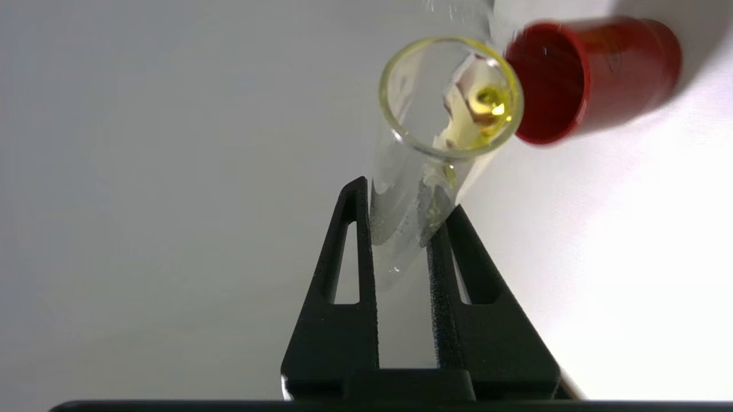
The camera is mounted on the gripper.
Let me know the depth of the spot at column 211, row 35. 0.326 m.
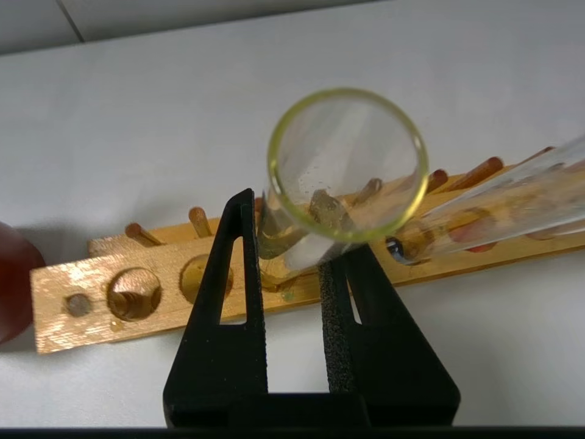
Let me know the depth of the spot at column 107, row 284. 0.154 m.
